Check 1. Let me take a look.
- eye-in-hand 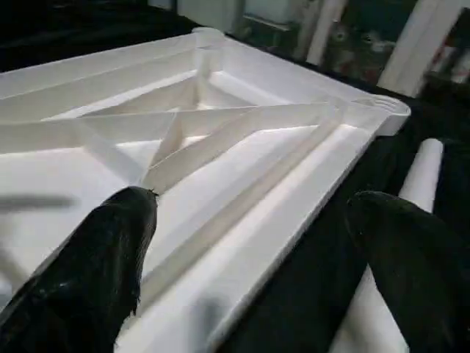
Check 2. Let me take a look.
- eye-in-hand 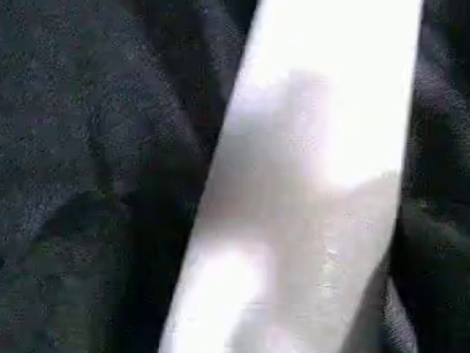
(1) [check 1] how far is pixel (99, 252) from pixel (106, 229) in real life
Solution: 6 mm
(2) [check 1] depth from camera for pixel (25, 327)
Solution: 47 mm
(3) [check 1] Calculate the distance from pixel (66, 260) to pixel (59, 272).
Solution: 4 mm
